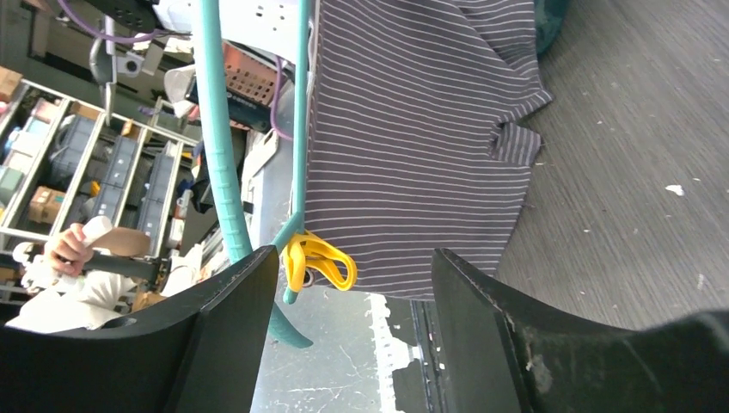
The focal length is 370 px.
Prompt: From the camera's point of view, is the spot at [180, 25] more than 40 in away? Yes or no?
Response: No.

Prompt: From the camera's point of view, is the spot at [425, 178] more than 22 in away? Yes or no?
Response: No.

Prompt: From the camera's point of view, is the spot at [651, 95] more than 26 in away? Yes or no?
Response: No.

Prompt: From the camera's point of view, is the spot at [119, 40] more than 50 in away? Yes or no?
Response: No.

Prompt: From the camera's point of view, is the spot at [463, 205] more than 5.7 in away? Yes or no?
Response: Yes.

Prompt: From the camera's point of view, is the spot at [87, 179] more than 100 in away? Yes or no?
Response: Yes.

